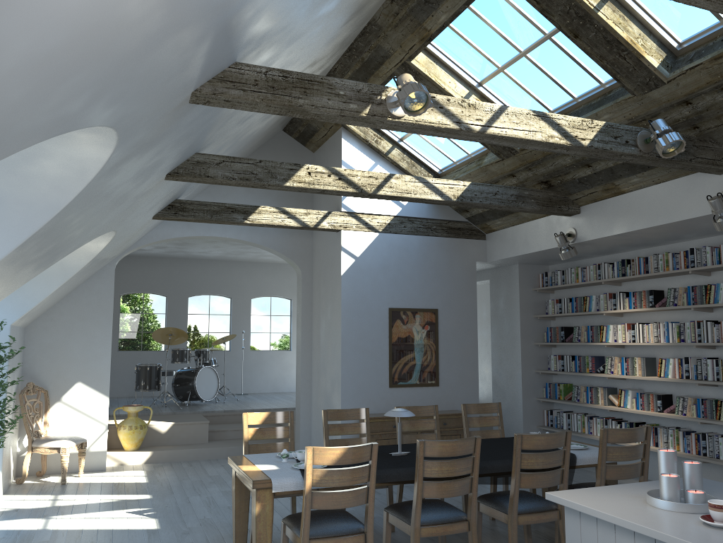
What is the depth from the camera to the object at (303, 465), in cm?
445.4
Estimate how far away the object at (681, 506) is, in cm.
290.0
